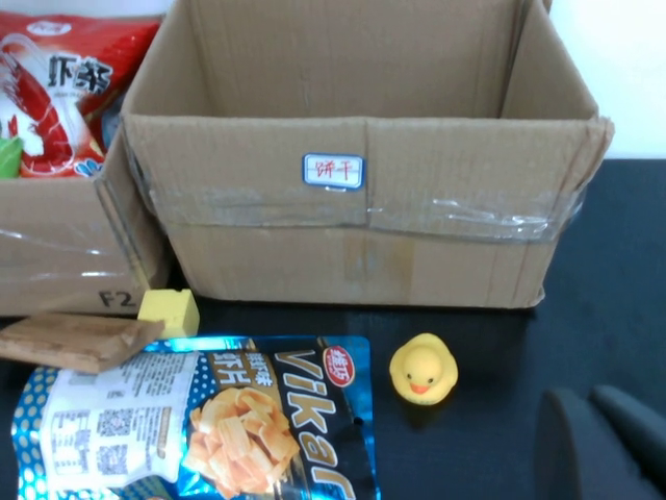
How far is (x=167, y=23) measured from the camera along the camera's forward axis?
476 millimetres

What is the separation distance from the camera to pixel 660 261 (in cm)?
52.9

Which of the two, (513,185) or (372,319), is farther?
(372,319)

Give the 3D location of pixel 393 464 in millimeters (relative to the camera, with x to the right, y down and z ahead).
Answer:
(42, 134, 424)

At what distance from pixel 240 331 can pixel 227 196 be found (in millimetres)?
128

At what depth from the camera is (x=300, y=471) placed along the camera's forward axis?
39.3 cm

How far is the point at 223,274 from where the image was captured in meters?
0.49

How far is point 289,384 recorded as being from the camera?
1.437 feet

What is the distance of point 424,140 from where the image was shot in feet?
1.21

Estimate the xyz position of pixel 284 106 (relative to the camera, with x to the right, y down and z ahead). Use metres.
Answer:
(-0.043, -0.146, 0.588)

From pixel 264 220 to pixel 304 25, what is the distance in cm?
19.5

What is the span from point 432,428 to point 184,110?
0.31 m

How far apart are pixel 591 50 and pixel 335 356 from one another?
364 mm

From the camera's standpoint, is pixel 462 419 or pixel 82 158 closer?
pixel 462 419

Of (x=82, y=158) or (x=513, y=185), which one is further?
(x=82, y=158)

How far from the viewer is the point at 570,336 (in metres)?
0.48

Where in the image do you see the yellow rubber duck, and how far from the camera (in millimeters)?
(424, 368), 426 millimeters

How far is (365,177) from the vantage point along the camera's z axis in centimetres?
39.2
